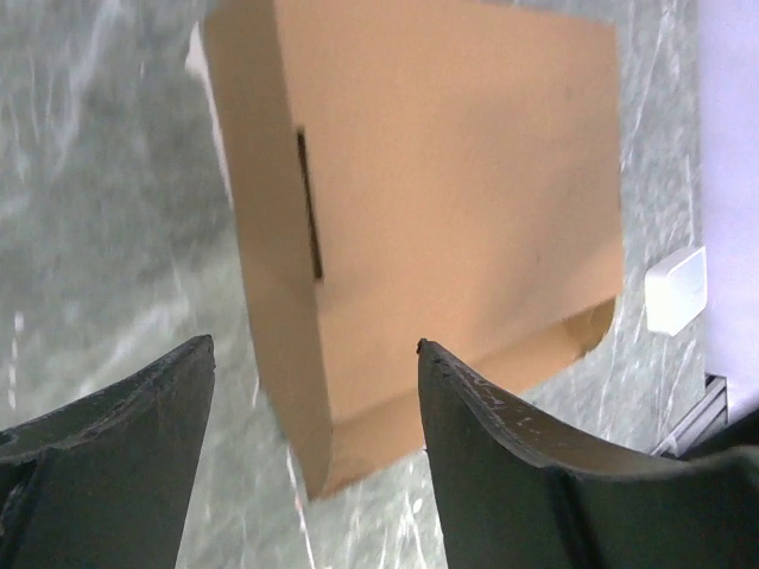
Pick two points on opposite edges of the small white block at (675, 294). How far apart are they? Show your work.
Real size ≈ 8.4 cm
Opposite edges: (674, 253), (677, 333)
Apparent size = √((677 − 674)² + (333 − 253)²) = 80 px
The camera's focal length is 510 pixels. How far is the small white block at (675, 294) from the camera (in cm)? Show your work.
Depth = focal length × real size / apparent size = 510 × 8.4 / 80 = 53.5 cm
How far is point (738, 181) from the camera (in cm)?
61.6
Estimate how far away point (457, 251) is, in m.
0.252
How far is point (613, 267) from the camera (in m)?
0.351
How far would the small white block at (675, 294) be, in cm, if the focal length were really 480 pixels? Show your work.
Depth = focal length × real size / apparent size = 480 × 8.4 / 80 = 50.4 cm
